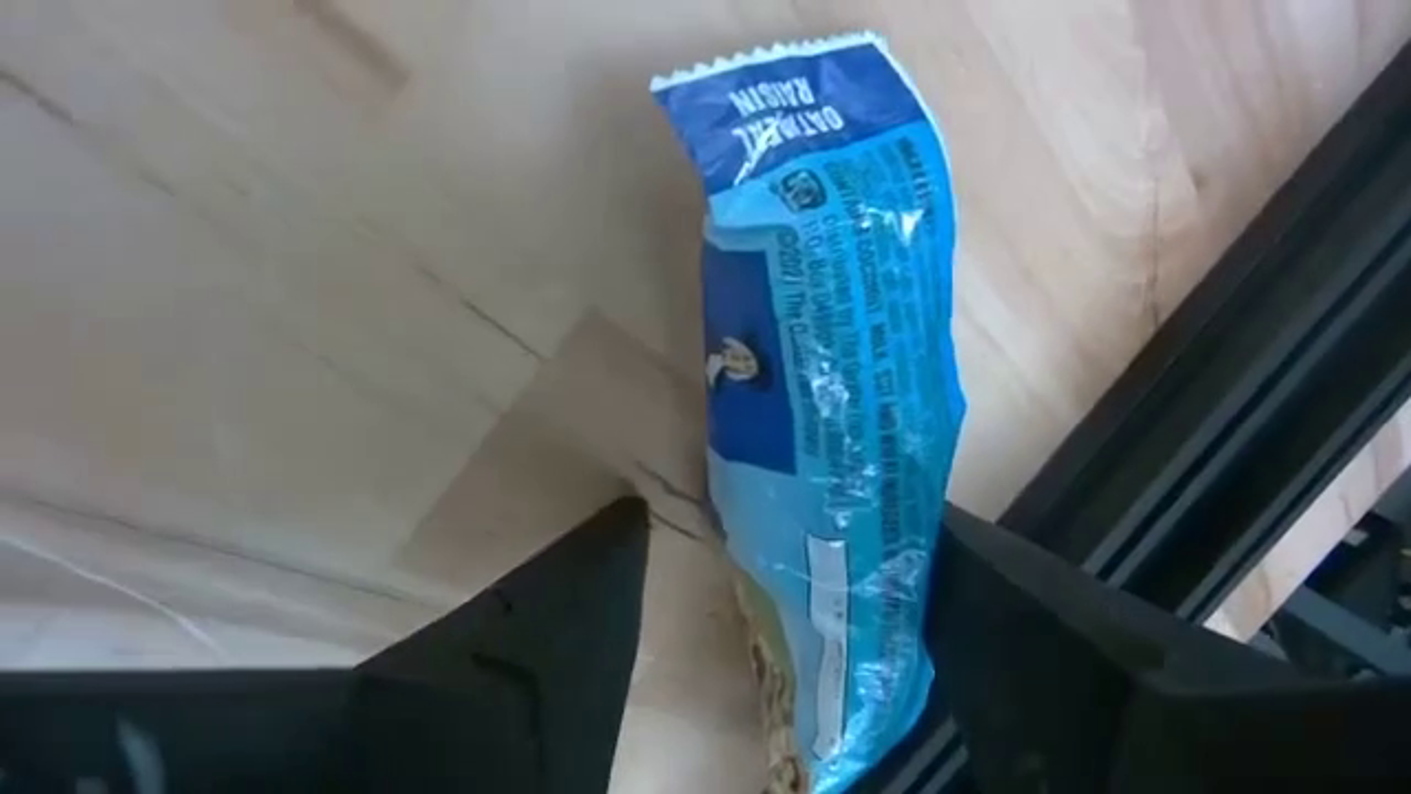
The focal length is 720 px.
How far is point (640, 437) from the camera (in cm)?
10.3
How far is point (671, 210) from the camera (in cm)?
9.1
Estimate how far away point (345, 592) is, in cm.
9.2
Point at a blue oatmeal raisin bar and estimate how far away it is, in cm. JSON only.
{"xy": [832, 398], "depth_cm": 7.9}
